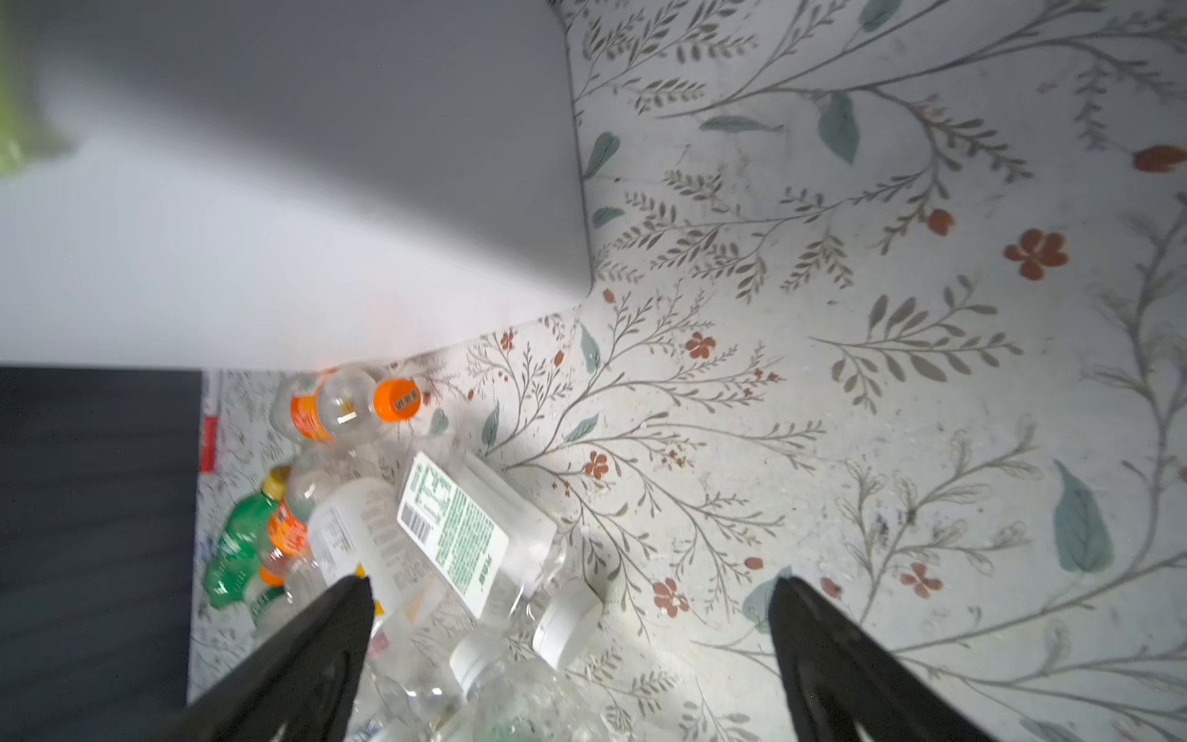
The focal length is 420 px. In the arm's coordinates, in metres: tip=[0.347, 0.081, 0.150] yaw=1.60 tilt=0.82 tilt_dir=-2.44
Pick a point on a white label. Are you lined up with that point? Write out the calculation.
White label: pixel (447, 524)
Spot straight below the gripper: (722, 503)
Error right in the picture ≈ -0.161 m
Error up in the picture ≈ -0.020 m
Picture right, in the arm's axes = (cos(yaw), sin(yaw)) = (cos(1.60), sin(1.60)) = (-0.029, 1.000)
Picture up, in the arm's axes = (-sin(yaw), cos(yaw)) = (-1.000, -0.029)
Move = error right × picture right + error up × picture up = -0.161 × (-0.029, 1.000) + (-0.020) × (-1.000, -0.029) = (0.025, -0.160) m
Target = tip + move = (0.347, 0.081) + (0.025, -0.160) = (0.372, -0.079) m
Length of the move = √(0.025² + (-0.160)²) = 0.162 m
Lined up (within 0.02 m)? 0.162 ≥ 0.02, so no
